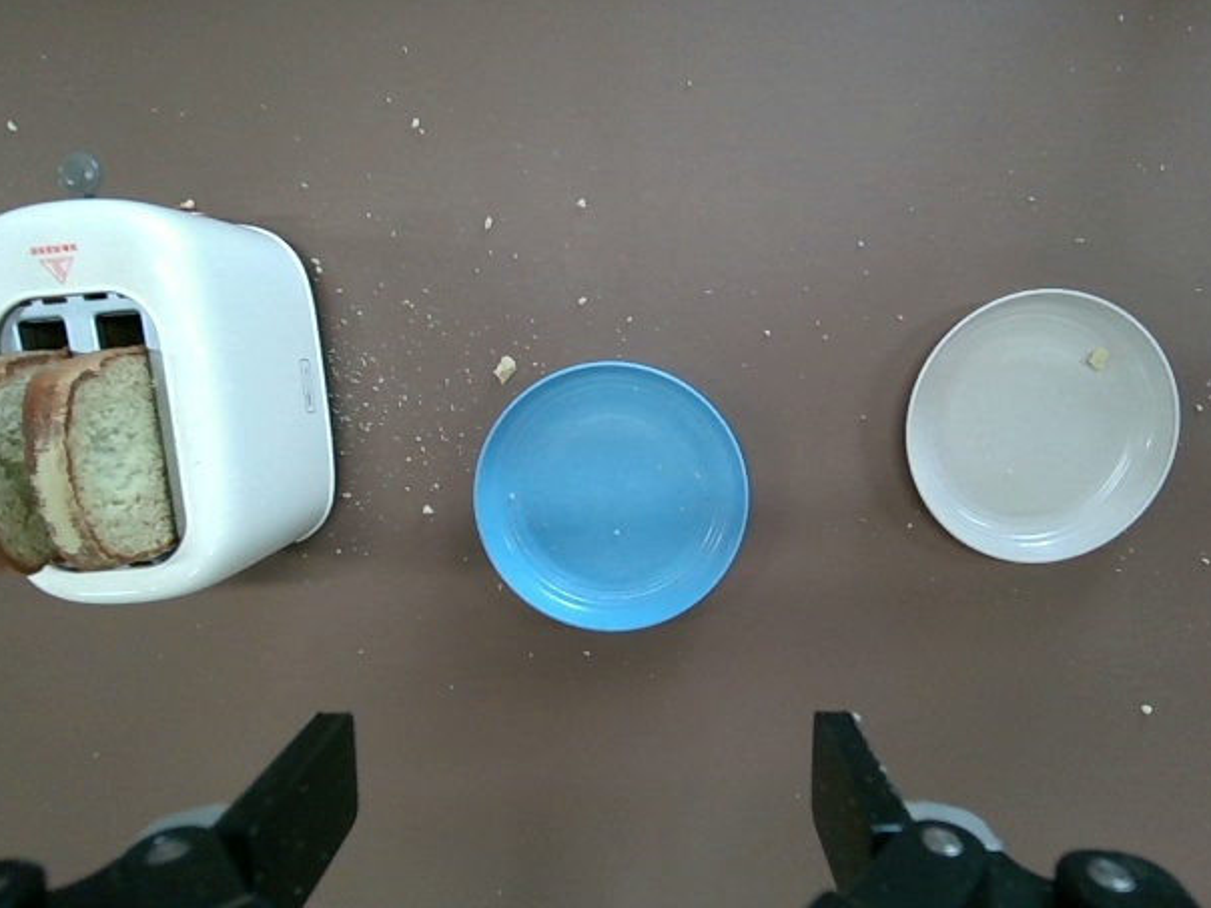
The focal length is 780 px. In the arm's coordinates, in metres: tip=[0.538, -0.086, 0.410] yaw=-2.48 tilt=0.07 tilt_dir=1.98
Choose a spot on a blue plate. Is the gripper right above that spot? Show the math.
Blue plate: pixel (610, 486)
Going straight down, the gripper lands at: (631, 436)
Offset right in the image ≈ -0.017 m
Offset up in the image ≈ -0.036 m
Image right, in the arm's axes = (cos(yaw), sin(yaw)) = (cos(-2.48), sin(-2.48)) = (-0.789, -0.614)
Image up, in the arm's axes = (-sin(yaw), cos(yaw)) = (0.614, -0.789)
Move = offset right × image right + offset up × image up = -0.017 × (-0.789, -0.614) + (-0.036) × (0.614, -0.789) = (-0.009, 0.039) m
Target = tip + move = (0.538, -0.086) + (-0.009, 0.039) = (0.529, -0.047) m
Distance to move = √((-0.009)² + 0.039²) = 0.040 m
Lined up (within 0.02 m)? 0.040 ≥ 0.02, so no
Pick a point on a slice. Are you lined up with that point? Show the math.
Slice: pixel (97, 462)
Going straight down, the gripper lands at: (631, 436)
Offset right in the image ≈ -0.256 m
Offset up in the image ≈ 0.022 m (as if seen from straight overhead; perspective puts the point's pixel below the landing spot)
Image right, in the arm's axes = (cos(yaw), sin(yaw)) = (cos(-2.48), sin(-2.48)) = (-0.789, -0.614)
Image up, in the arm's axes = (-sin(yaw), cos(yaw)) = (0.614, -0.789)
Move = offset right × image right + offset up × image up = -0.256 × (-0.789, -0.614) + 0.022 × (0.614, -0.789) = (0.215, 0.140) m
Target = tip + move = (0.538, -0.086) + (0.215, 0.140) = (0.753, 0.054) m
Distance to move = √(0.215² + 0.140²) = 0.257 m
Lined up (within 0.02 m)? 0.257 ≥ 0.02, so no
